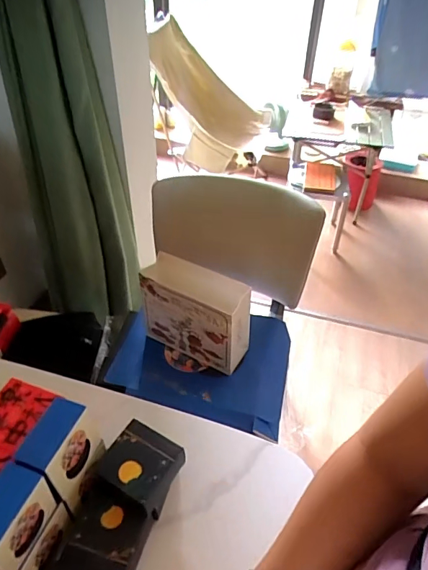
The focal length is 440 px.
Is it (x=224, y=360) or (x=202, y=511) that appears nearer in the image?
(x=202, y=511)

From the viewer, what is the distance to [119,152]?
1478 mm

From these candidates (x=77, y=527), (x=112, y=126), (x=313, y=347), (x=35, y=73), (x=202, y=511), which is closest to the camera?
(x=77, y=527)

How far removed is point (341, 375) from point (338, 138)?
1.043 metres

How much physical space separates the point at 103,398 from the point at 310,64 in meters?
1.861

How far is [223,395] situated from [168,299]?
0.266m

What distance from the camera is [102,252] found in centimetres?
158.0

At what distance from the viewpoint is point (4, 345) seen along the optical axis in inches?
47.42

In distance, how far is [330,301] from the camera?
6.420 ft

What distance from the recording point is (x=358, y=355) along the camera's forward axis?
1656 millimetres

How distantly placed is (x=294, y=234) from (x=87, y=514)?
107.7 cm

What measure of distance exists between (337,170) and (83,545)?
6.119 feet

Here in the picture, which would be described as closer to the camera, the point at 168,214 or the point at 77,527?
the point at 77,527

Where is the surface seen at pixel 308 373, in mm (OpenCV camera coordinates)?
(360, 335, 1658)

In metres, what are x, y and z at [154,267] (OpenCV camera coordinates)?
(-0.141, -0.042, 1.035)

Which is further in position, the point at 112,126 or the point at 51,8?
the point at 112,126

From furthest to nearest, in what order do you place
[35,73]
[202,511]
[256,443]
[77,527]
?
[35,73]
[256,443]
[202,511]
[77,527]

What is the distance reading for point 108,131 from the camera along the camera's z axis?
1405 millimetres

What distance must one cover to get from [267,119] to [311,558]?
219.6 centimetres

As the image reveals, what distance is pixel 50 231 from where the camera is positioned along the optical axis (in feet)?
5.014

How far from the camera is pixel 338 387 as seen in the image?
1.637 metres

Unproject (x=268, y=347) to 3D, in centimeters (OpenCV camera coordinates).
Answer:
(14.0, 16.1, 112.4)

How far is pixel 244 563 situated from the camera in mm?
585
